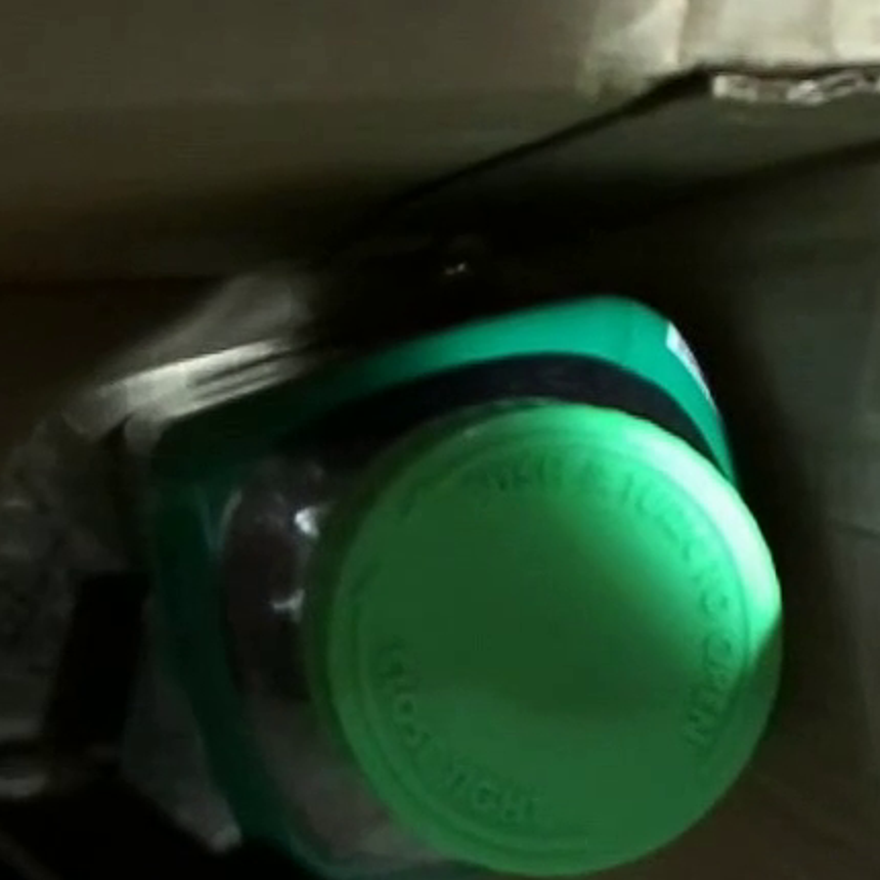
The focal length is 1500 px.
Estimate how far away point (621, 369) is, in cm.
21.3
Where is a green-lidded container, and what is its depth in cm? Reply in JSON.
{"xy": [471, 614], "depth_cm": 18.1}
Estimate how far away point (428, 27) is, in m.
0.137
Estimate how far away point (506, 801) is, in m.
0.182
